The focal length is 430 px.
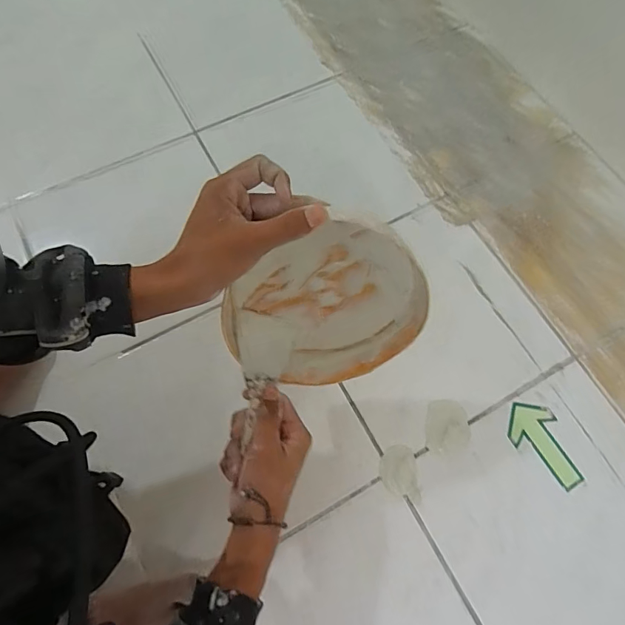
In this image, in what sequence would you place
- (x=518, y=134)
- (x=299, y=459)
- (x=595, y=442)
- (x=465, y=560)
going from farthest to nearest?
1. (x=518, y=134)
2. (x=595, y=442)
3. (x=465, y=560)
4. (x=299, y=459)

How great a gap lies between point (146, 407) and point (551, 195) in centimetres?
68.5

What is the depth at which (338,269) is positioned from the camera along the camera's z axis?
16.53 inches

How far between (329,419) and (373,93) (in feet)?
1.905

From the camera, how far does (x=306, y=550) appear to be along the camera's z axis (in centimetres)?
50.4

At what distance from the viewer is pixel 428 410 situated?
55.7cm

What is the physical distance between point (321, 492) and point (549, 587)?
0.278 meters

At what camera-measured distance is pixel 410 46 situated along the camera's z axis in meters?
0.813

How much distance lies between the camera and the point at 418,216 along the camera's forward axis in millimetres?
670

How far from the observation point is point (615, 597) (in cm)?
48.4

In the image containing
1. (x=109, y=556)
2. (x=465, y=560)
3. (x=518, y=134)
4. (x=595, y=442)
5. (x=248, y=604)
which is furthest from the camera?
(x=518, y=134)

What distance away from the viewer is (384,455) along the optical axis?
539 millimetres

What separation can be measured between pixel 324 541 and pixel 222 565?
172 mm

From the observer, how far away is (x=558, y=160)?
2.307 feet

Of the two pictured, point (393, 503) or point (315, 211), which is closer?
point (315, 211)

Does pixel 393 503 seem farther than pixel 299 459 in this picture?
Yes

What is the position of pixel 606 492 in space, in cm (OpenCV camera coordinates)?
(36.1, 22.0, 52.4)

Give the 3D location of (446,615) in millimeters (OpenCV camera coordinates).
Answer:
(147, 333, 473)

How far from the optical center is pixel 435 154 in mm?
712

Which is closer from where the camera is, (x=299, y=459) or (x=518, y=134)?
(x=299, y=459)

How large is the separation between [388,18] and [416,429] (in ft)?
2.610

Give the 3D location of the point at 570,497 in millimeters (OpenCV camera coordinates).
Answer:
(315, 226, 523)

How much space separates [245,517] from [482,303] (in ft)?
1.418
